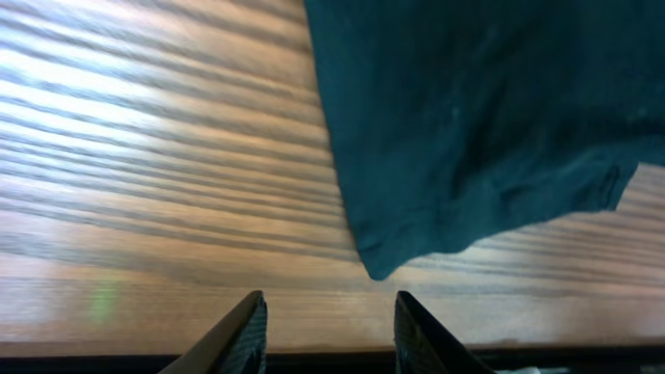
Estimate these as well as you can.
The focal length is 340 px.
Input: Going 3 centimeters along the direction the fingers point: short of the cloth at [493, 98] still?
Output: Yes
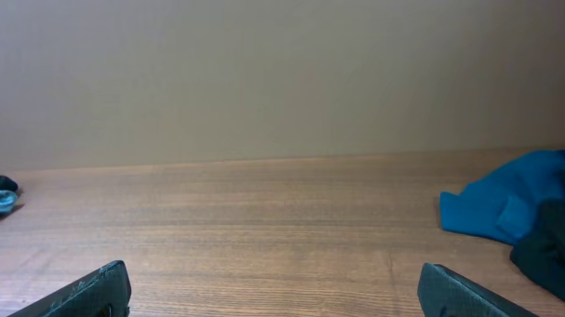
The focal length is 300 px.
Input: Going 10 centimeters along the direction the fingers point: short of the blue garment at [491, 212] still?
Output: Yes
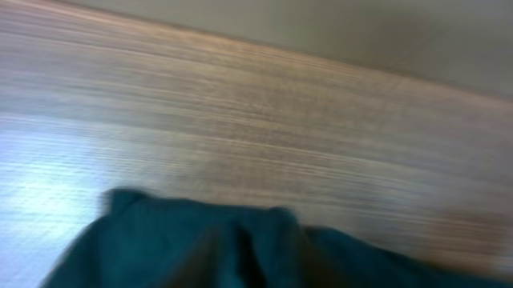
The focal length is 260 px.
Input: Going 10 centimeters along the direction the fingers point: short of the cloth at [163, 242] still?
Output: No
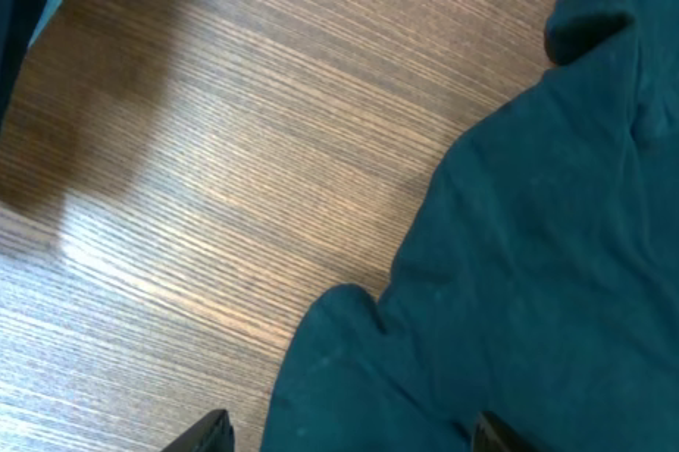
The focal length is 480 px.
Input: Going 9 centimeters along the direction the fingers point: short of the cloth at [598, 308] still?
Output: Yes
